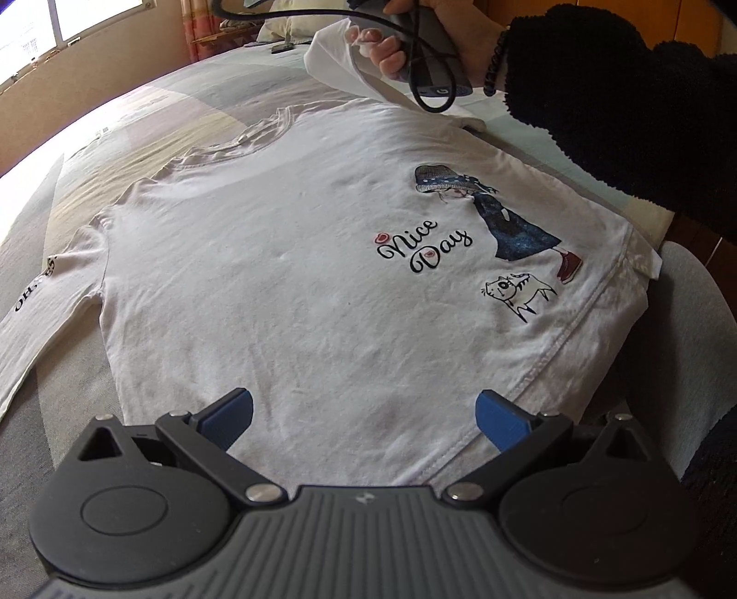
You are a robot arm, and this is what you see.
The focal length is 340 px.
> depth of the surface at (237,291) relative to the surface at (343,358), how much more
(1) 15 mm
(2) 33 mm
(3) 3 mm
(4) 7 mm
(2) 33 mm
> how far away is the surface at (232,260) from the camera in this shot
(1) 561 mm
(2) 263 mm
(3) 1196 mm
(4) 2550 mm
(2) 263 mm
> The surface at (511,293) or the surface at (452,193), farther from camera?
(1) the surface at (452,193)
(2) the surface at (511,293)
(1) the surface at (452,193)
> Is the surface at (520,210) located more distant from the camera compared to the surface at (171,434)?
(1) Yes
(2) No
(1) Yes
